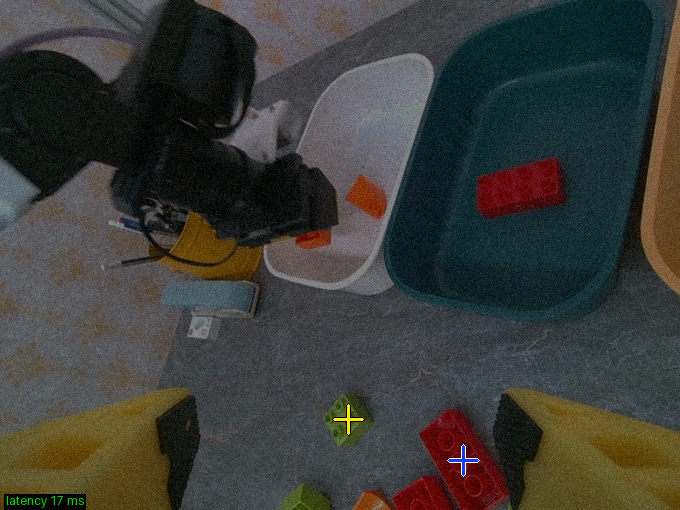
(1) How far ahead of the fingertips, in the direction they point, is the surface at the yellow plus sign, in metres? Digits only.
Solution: 0.189
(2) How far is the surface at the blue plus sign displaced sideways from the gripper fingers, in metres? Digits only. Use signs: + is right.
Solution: 0.083
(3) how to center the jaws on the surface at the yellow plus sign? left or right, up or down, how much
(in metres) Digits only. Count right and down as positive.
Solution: 0.003, 0.213
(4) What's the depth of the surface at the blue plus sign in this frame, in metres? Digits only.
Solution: 0.289
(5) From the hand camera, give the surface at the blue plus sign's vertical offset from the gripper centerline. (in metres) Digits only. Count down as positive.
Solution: 0.186
